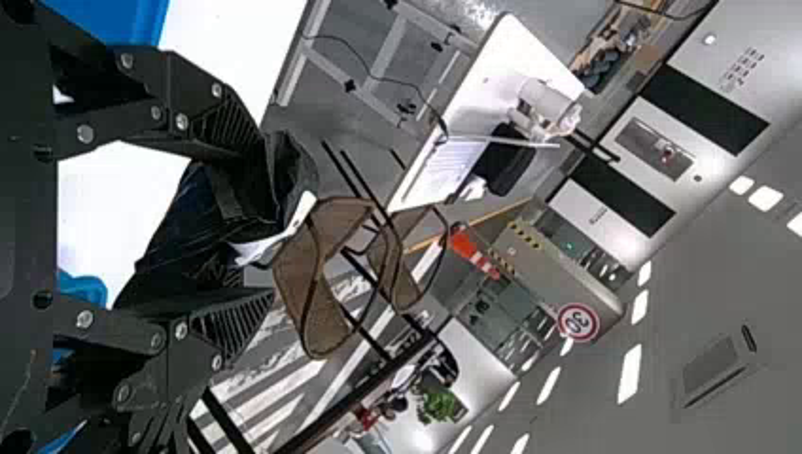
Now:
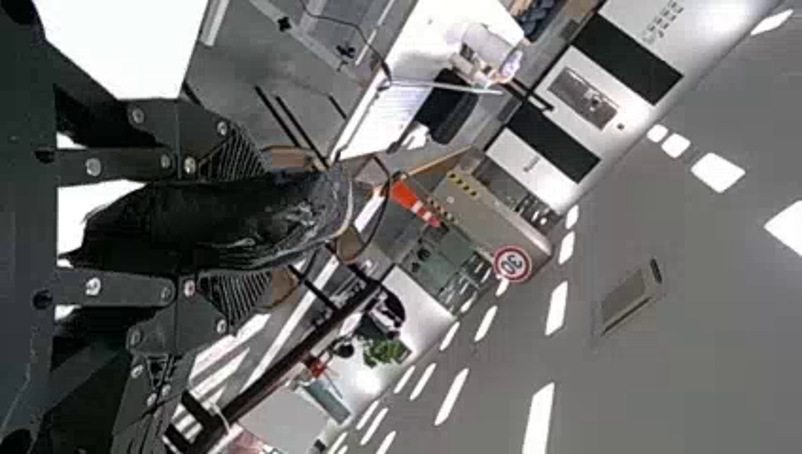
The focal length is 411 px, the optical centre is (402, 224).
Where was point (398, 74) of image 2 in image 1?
[455, 129]
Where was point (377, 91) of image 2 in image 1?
[434, 146]
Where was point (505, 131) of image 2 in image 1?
[569, 182]
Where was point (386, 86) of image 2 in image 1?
[443, 140]
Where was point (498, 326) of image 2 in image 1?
[562, 389]
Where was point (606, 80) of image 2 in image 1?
[678, 130]
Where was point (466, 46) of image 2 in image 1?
[523, 101]
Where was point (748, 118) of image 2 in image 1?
out of view
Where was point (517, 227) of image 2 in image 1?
[583, 283]
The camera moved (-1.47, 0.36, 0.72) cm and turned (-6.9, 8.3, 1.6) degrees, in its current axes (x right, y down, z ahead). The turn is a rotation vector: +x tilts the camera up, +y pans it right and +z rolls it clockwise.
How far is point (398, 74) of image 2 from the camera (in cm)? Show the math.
Same point in image 1: (455, 129)
Lens distortion: small
Corrected for the turn = (455, 129) rotated by (6.9, -8.3, -1.6) degrees = (392, 75)
Parallax in x = 392 - 398 = -6 px, too small to triangulate
Depth by eye ≈ 110.9 cm
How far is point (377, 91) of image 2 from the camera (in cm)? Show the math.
Same point in image 1: (434, 146)
Lens distortion: small
Corrected for the turn = (434, 146) rotated by (6.9, -8.3, -1.6) degrees = (371, 93)
Parallax in x = 371 - 377 = -6 px, too small to triangulate
Depth by eye ≈ 105.7 cm
